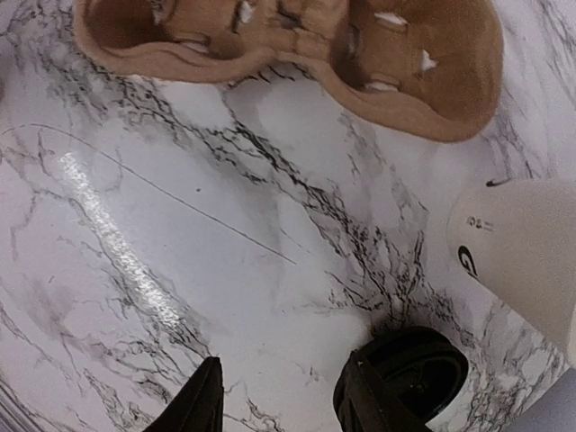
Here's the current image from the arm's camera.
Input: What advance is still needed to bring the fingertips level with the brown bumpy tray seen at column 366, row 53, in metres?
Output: That'd be 0.119 m.
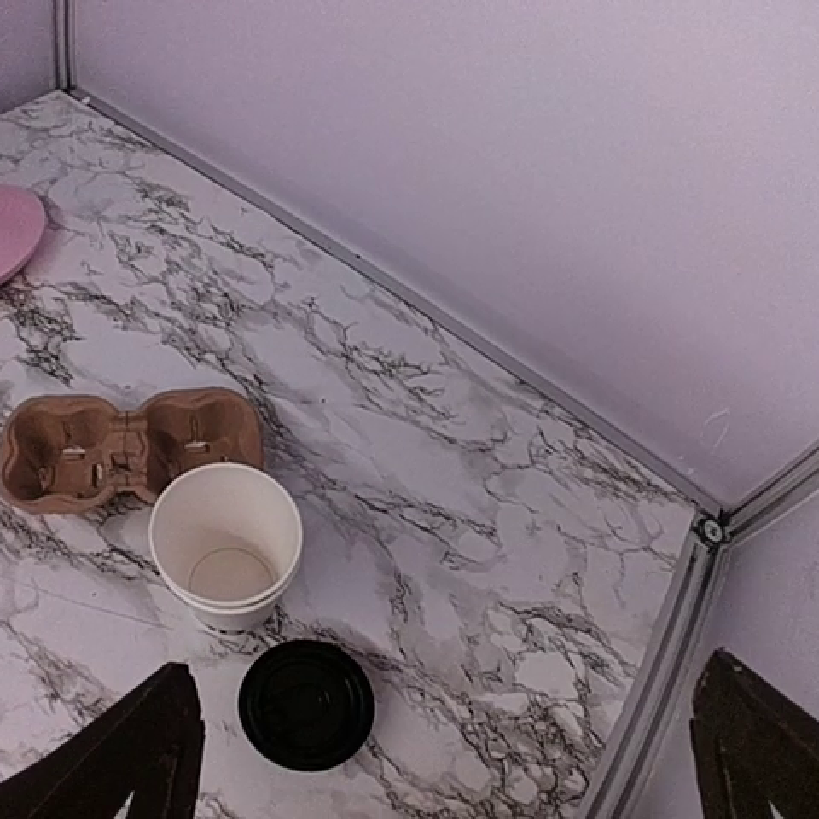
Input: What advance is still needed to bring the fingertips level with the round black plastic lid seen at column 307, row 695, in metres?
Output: That'd be 0.176 m.
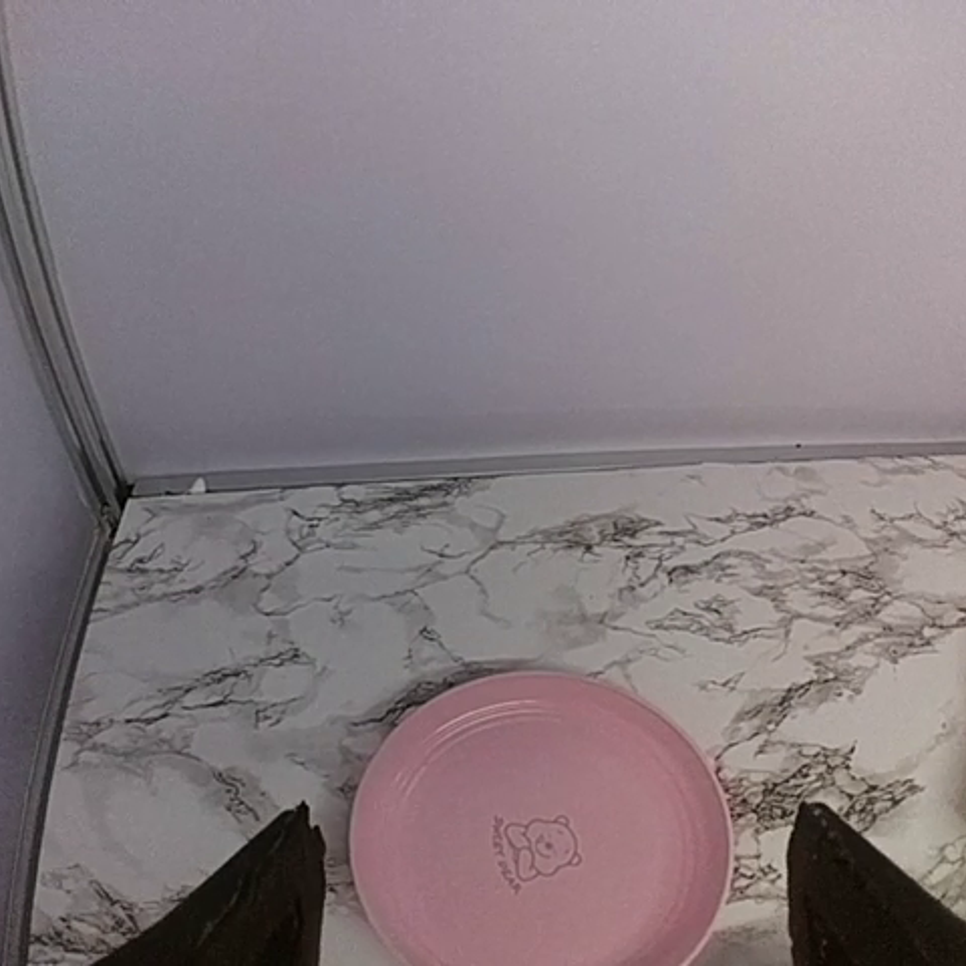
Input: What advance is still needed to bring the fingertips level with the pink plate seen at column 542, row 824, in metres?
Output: That'd be 0.175 m.
